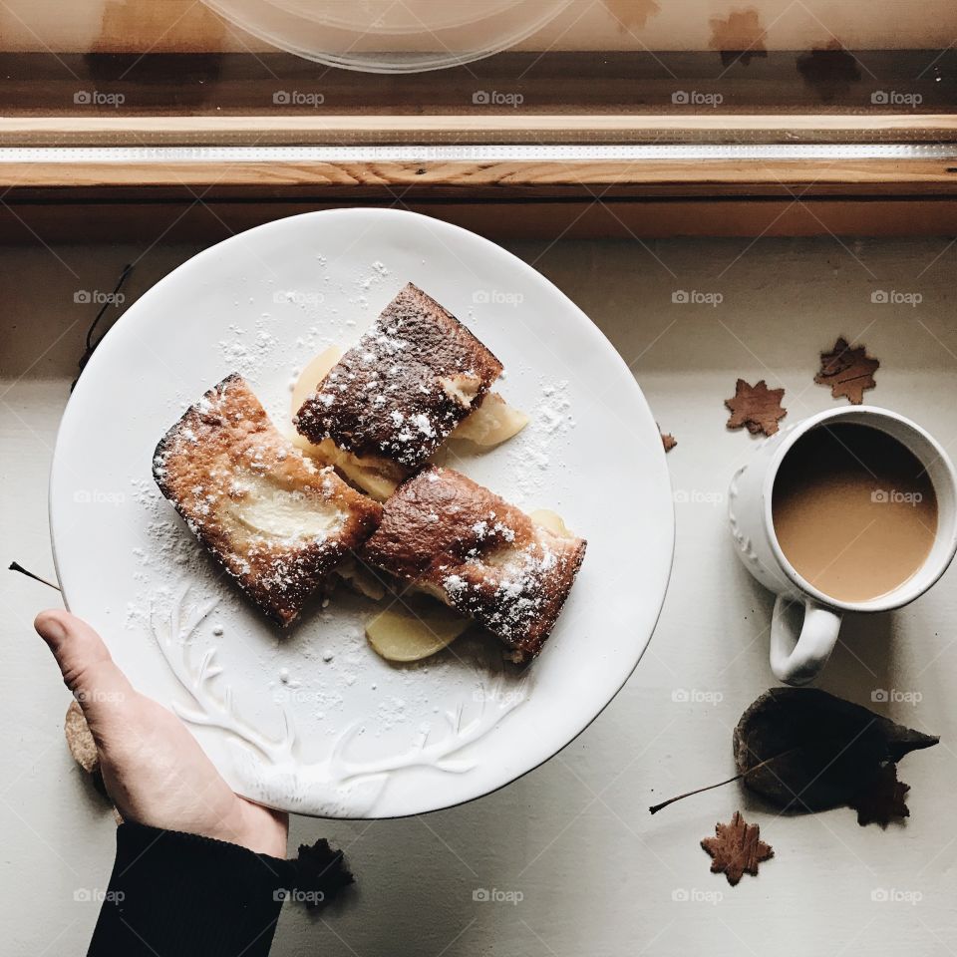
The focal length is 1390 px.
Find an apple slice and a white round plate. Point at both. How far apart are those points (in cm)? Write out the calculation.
Apple slice: pixel (415, 629), depth ≈ 59.2 cm
White round plate: pixel (324, 663), depth ≈ 59.3 cm
Gap in the image plane ≈ 4.1 cm
Depth gap = 59.3 − 59.2 = 0.1 cm
Total distance = √(gap in the image plane² + depth gap²) = √(4.1² + 0.1²) = 4.1 cm
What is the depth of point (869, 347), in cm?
69.1
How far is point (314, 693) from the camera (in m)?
0.59
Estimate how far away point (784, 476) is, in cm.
62.0
